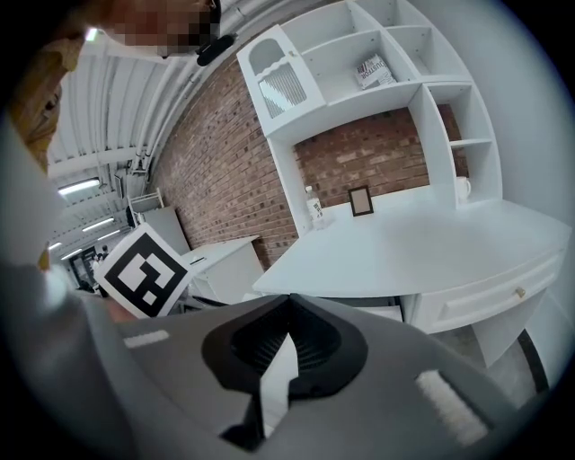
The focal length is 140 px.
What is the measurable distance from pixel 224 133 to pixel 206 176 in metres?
0.496

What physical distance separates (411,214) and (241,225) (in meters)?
1.251

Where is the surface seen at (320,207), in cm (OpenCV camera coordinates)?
(14.5, -9.4, 64.4)

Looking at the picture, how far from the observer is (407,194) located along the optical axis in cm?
55.3

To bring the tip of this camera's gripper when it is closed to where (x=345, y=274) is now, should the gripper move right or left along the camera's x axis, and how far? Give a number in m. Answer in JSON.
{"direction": "right", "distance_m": 0.134}

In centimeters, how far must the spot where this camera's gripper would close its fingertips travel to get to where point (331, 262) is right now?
28.1

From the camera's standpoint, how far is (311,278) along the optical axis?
12.54 inches

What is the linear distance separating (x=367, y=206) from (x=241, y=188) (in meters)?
0.963

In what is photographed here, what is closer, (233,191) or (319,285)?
(319,285)

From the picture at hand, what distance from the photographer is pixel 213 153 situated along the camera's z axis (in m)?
1.101

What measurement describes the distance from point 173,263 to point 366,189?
30.53 inches

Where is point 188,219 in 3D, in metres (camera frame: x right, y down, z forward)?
(-1.499, -0.113, 1.711)

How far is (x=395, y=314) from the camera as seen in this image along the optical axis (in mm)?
240

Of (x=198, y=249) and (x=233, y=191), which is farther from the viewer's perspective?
(x=198, y=249)

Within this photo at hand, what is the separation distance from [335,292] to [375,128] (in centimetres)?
82.8

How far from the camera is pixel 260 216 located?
110.5 cm

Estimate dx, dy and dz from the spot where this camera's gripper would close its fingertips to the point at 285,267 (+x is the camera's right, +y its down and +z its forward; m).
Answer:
(-0.009, 0.073, 0.310)

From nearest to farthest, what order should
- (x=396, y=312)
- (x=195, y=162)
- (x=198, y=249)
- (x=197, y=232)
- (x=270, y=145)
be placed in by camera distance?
(x=396, y=312), (x=270, y=145), (x=195, y=162), (x=198, y=249), (x=197, y=232)

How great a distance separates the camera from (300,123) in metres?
0.505

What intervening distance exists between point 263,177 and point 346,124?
2.143 feet

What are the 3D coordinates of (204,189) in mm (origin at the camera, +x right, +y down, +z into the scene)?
(-946, -421, 1315)

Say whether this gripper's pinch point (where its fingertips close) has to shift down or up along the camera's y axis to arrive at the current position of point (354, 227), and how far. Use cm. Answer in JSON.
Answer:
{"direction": "up", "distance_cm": 5.1}

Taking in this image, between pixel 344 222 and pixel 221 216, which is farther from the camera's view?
pixel 221 216

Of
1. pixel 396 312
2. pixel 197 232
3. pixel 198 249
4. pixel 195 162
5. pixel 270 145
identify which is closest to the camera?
pixel 396 312

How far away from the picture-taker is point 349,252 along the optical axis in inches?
14.57

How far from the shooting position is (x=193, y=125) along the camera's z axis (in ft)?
3.618

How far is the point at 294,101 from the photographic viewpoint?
17.16 inches
